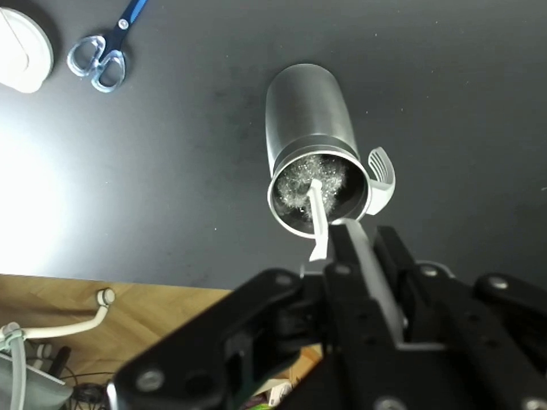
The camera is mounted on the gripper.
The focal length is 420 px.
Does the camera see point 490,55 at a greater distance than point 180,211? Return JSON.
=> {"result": false}
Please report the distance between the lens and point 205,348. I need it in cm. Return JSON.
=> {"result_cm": 9.2}
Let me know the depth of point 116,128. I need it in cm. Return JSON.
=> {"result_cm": 55.6}
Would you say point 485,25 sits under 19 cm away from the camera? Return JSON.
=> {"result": false}
